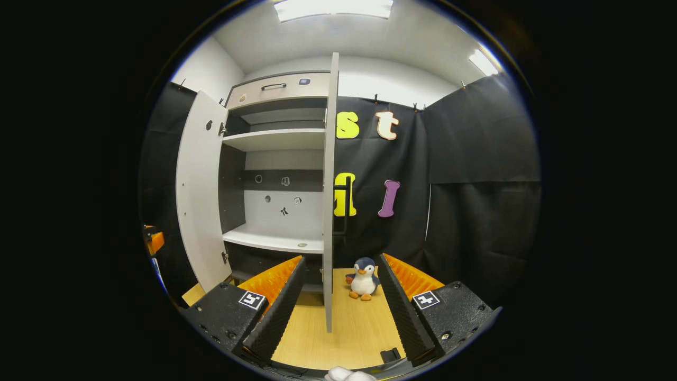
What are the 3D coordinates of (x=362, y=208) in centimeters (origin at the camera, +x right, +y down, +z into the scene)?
(14.9, 4.0, 103.4)

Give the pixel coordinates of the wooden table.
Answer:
[354,328]

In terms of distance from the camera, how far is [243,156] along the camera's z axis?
2.255 ft

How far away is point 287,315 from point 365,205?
0.98m

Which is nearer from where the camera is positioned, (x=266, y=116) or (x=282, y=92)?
(x=282, y=92)

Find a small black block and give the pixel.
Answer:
(392, 354)

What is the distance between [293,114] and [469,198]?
3.588ft

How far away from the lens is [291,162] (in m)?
0.72

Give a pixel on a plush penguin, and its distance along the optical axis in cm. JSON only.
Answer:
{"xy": [364, 275], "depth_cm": 64.0}

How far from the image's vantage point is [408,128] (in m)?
0.96

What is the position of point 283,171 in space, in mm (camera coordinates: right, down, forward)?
(-267, -174, 722)

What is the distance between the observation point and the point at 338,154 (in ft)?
3.17

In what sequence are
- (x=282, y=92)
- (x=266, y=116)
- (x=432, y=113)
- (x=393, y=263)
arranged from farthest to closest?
(x=432, y=113) > (x=266, y=116) > (x=282, y=92) > (x=393, y=263)

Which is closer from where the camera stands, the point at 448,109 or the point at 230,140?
the point at 230,140

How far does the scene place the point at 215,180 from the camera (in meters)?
0.49

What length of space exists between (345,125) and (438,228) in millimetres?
1041

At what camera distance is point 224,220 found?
0.57 metres

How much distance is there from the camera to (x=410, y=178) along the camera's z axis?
1.03 metres

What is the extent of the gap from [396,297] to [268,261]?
0.76 metres

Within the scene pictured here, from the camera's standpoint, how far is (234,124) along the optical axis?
53.9cm
